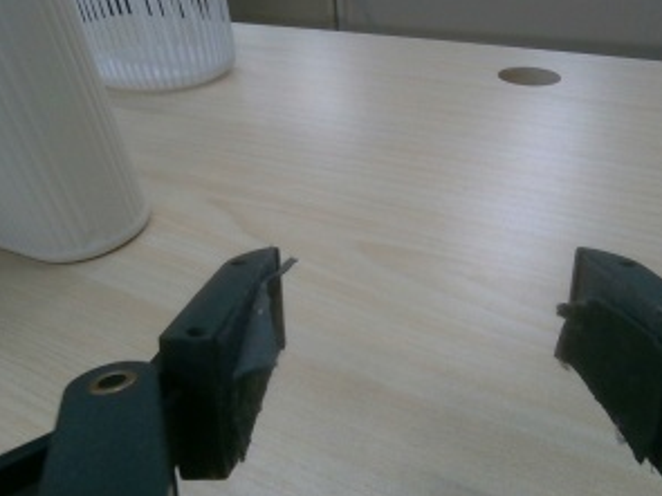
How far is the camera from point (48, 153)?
218mm

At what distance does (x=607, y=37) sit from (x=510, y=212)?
1.44 m

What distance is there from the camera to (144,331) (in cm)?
20.1

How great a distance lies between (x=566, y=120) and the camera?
335 mm

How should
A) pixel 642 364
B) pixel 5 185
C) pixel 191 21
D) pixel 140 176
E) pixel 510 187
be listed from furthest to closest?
pixel 191 21 > pixel 140 176 > pixel 510 187 > pixel 5 185 > pixel 642 364

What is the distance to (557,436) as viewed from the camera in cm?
14.6

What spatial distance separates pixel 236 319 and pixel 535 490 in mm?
109

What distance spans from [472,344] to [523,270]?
52 millimetres

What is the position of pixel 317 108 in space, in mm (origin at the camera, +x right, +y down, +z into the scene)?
(-9, -107, 379)

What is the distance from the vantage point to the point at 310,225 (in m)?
0.25

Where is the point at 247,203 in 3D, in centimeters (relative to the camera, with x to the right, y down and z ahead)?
(-4.4, -2.5, 27.3)

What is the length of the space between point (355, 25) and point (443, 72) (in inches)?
56.05

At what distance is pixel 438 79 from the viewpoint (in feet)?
1.37

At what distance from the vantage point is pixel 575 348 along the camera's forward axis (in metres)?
0.09

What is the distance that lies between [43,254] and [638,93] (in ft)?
1.38

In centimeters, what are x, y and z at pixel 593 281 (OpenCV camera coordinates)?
(5.1, 0.6, 8.9)

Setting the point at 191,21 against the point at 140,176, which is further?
the point at 191,21

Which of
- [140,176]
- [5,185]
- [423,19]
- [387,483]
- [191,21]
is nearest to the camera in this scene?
[387,483]

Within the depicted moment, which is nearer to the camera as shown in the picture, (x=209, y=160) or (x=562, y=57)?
(x=209, y=160)

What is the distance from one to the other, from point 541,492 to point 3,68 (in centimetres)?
23.9

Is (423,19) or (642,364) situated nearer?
(642,364)

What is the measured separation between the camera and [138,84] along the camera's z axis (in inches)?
16.36

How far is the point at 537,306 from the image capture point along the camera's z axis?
191mm
